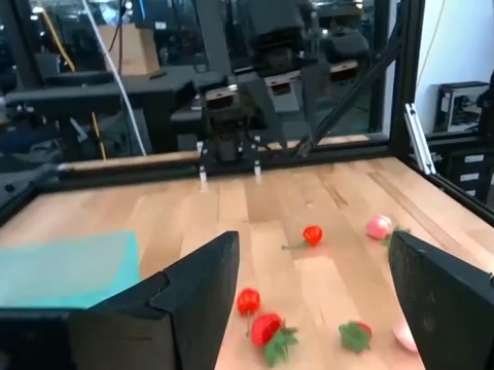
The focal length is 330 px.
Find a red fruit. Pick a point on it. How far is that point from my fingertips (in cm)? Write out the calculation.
Where the fingertips would meet: at (316, 246), depth ≈ 11.0 cm
Red fruit: at (268, 323), depth ≈ 28.4 cm
Forward = object depth - fingertip depth = 28.4 - 11.0 = 17.4 cm
Right of the fingertips ≈ -2.5 cm
Down from the fingertips ≈ 9.6 cm
Total distance = √(forward² + right² + down²) = √(17.4² + (-2.5)² + 9.6²) = 20.0 cm
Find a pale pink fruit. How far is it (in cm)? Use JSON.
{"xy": [380, 224], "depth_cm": 43.3}
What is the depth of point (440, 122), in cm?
336.8
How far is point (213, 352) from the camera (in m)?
0.081
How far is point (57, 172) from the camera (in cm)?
67.9
